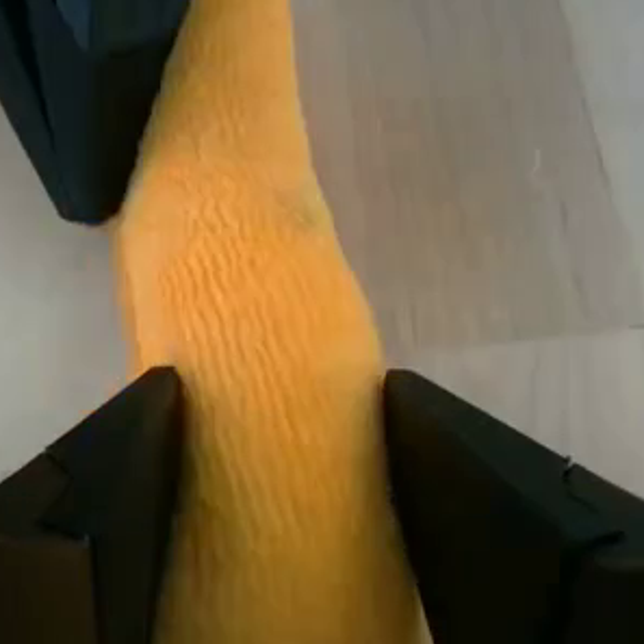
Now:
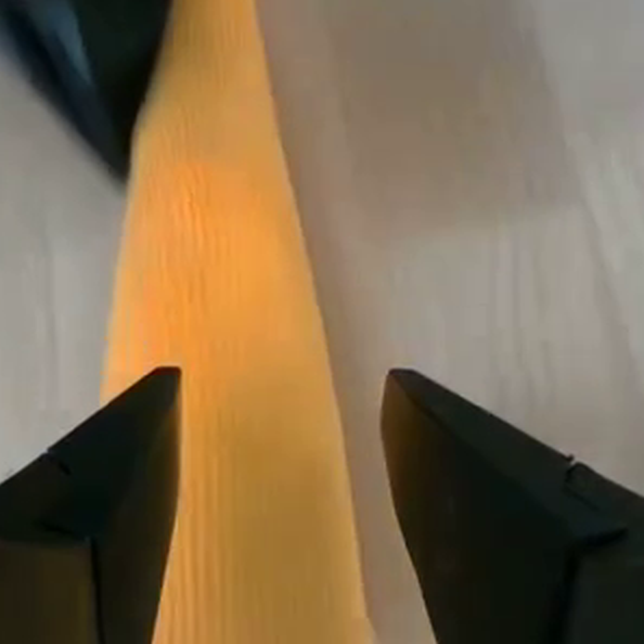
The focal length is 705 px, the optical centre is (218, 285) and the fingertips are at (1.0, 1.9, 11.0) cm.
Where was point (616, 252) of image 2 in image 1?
out of view
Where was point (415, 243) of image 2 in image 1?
[438, 344]
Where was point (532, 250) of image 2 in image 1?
[581, 369]
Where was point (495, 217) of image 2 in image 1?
[536, 328]
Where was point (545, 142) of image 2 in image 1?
[602, 254]
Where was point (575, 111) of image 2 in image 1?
[640, 222]
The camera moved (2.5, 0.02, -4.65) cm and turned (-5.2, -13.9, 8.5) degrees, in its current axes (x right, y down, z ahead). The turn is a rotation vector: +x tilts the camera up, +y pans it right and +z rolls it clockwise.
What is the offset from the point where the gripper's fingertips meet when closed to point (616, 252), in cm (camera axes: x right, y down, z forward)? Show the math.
In image 1: out of view, so can't triangulate
Estimated depth ≈ 14.4 cm
Right of the camera = (x − centre x) × depth / focal length = (616 − 218) × 14.4 / 705 = 8.1 cm
Down from the camera = (y − centre y) × depth / focal length = (252 − 285) × 14.4 / 705 = -0.7 cm
From the fingertips = (right, down, depth) − fingertips = (8.1, -0.7, 14.4) − (1.0, 1.9, 11.0) = (7.1, -2.6, 3.4) cm
If I closed now, would that point be between the fingertips? no
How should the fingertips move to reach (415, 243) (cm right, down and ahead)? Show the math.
In image 1: (438, 344)
Lens distortion: small
Corrected for the turn = (438, 344) rotated by (5.2, 13.9, -8.5) degrees = (647, 232)
Disparity in x = 647 − 415 = 232 px
Pixels from centre = 647 − 218 = 429 px
Depth = (focal length × move right − pixels from centre × move ahead) / disparity = (705 × 2.5 − 429 × (-4.65)) / 232 = (1762.5 − (-1994.85)) / 232 = 3757.35 / 232 = 16.2 cm
Right of the camera = (x − centre x) × depth / focal length = (415 − 218) × 16.2 / 705 = 4.5 cm
Down from the camera = (y − centre y) × depth / focal length = (243 − 285) × 16.2 / 705 = -1.0 cm
From the fingertips = (right, down, depth) − fingertips = (4.5, -1.0, 16.2) − (1.0, 1.9, 11.0) = (3.5, -2.9, 5.2) cm
If I closed now, would that point be between the fingertips? no
